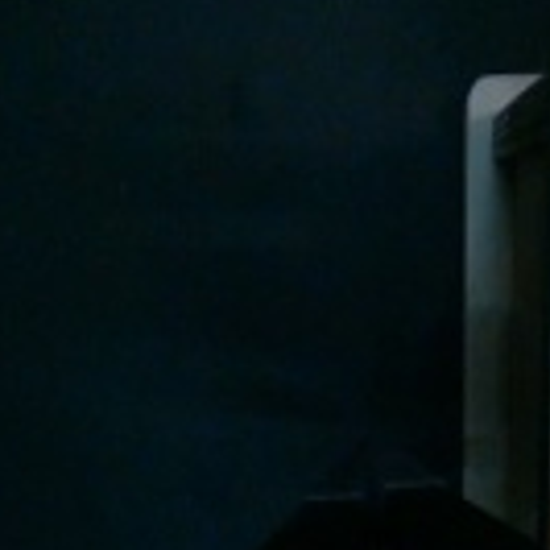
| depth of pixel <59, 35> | 22.2cm. |
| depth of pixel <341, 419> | 21.8cm. |
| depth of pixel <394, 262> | 21.3cm. |
